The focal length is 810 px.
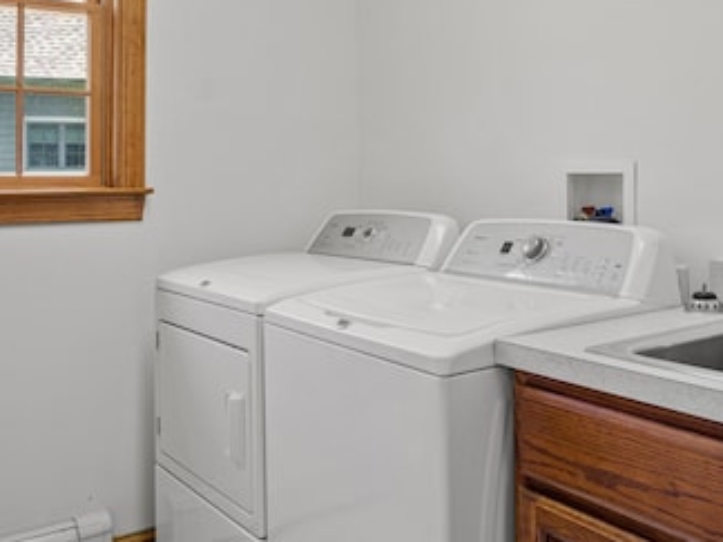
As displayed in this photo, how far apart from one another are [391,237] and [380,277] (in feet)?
1.11

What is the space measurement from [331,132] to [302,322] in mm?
1344

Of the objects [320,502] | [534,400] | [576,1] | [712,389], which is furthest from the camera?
[576,1]

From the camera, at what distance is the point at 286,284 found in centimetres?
209

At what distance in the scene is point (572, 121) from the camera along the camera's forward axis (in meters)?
2.11

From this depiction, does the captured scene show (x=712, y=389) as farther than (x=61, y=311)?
No

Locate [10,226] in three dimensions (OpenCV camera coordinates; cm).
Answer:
(-101, -14, 245)

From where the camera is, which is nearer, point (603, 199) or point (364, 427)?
point (364, 427)

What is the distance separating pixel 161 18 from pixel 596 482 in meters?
2.01

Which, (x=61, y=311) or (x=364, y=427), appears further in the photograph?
(x=61, y=311)

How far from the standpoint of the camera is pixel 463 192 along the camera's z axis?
2.54 metres

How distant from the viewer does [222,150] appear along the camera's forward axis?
2739mm

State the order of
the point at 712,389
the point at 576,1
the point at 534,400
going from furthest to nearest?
the point at 576,1, the point at 534,400, the point at 712,389

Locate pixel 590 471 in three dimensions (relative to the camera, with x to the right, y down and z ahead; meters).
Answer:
(0.36, 0.32, 1.29)

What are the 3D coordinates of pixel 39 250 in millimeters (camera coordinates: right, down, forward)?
(-941, -66, 2493)

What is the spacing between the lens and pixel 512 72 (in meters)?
2.31

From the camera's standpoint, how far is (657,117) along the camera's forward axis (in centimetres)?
188

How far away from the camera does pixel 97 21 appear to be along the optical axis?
260cm

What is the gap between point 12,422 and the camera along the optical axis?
250 centimetres

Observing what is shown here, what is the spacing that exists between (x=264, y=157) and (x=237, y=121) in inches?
6.0

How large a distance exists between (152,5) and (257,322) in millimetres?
1220

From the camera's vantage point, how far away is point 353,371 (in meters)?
1.59

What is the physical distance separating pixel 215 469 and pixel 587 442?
117cm
